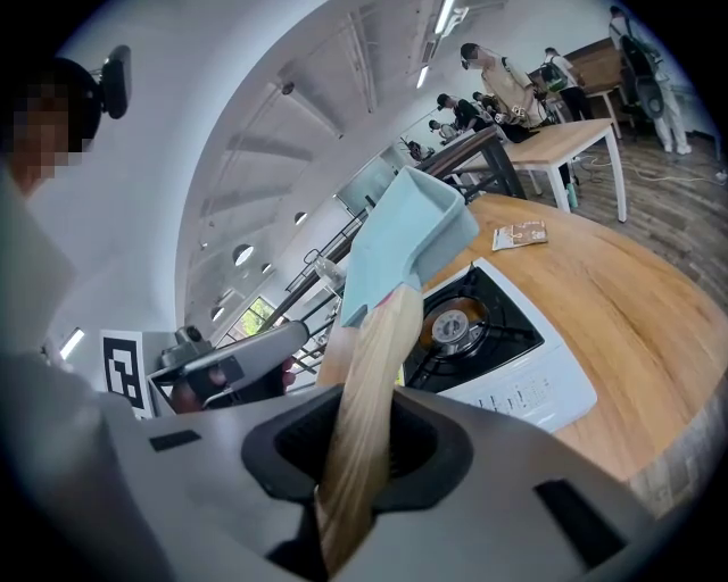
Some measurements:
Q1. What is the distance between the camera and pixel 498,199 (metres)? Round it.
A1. About 0.5 metres

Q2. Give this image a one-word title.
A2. Cooking

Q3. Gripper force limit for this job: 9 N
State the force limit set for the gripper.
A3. 9 N

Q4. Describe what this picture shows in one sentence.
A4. A gripper holds a pale blue utensil by its wooden handle near a portable gas stove on a wooden table, with several people in the room behind.

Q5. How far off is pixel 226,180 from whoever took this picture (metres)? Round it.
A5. About 2.5 metres

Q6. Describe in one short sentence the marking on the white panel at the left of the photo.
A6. It has a black and white square pattern like a fiducial marker.

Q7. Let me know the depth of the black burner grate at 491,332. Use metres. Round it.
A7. About 0.2 metres

